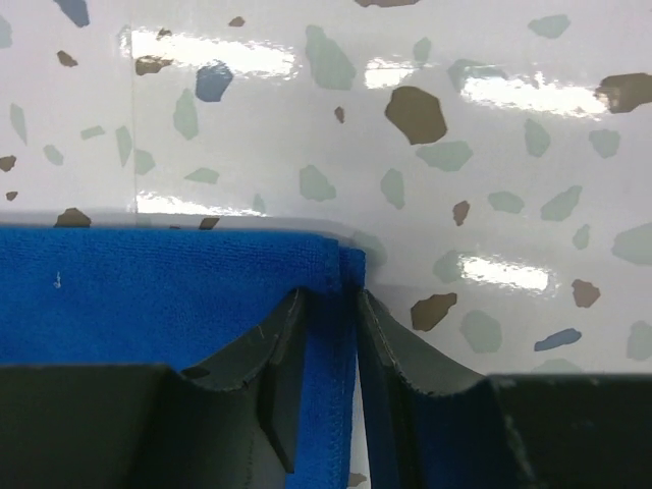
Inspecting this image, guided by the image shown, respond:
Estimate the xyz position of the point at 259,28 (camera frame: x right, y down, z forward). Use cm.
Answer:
(-2.5, -7.3, 13.0)

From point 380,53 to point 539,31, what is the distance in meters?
0.05

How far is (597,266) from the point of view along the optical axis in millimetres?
134

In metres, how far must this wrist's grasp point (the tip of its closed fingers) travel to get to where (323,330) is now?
0.01

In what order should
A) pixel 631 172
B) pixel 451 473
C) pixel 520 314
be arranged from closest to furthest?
pixel 451 473, pixel 631 172, pixel 520 314

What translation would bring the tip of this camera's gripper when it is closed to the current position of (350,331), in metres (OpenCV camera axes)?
(0.008, 0.013, 0.004)

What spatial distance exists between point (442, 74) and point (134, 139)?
0.371ft

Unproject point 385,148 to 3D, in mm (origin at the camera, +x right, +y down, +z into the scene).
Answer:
(17, -34, 135)

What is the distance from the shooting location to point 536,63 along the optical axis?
11.9 centimetres

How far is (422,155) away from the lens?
13.3 cm

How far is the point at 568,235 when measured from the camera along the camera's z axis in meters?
0.13

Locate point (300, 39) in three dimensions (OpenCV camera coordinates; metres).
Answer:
(-0.011, -0.068, 0.129)

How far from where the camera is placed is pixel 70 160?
15.9 centimetres

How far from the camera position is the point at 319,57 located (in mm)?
130

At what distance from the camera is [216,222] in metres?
0.15

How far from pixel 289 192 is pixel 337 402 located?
8.7 cm

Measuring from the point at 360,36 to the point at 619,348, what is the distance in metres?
0.14

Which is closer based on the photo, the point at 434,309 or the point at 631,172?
the point at 631,172

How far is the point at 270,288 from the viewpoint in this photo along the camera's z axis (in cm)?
15.3

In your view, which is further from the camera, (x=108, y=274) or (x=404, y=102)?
(x=108, y=274)

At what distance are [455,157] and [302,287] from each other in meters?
0.07

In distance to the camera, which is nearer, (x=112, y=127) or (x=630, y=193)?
(x=630, y=193)

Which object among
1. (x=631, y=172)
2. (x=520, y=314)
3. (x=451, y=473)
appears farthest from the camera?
(x=520, y=314)

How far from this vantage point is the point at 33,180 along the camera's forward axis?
0.17m

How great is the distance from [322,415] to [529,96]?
139mm

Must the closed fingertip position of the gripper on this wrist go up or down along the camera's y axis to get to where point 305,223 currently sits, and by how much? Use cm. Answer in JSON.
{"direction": "up", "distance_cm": 2.8}

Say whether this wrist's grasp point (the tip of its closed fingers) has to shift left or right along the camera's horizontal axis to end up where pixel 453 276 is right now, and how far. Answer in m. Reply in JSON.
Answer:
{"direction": "right", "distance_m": 0.045}
